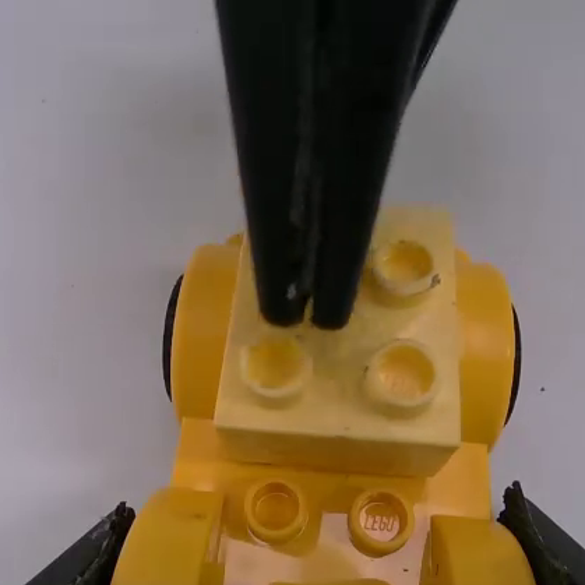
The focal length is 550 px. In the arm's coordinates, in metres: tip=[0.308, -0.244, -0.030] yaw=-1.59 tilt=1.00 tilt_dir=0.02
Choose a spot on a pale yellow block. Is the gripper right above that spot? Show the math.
Pale yellow block: at (337, 370)
Where the gripper would land: (296, 538)
Gap right in the picture ≈ 0.008 m
Gap up in the picture ≈ 0.016 m
Picture right, in the arm's axes = (cos(yaw), sin(yaw)) = (cos(-1.59), sin(-1.59)) = (-0.019, -1.000)
Picture up, in the arm's axes = (-sin(yaw), cos(yaw)) = (1.000, -0.019)
Move = gap right × picture right + gap up × picture up = 0.008 × (-0.019, -1.000) + 0.016 × (1.000, -0.019) = (0.016, -0.008) m
New position = tip + move = (0.308, -0.244) + (0.016, -0.008) = (0.324, -0.252) m
Distance to move = √(0.016² + (-0.008)²) = 0.018 m
Lined up (within 0.02 m)? 0.018 < 0.02, so yes
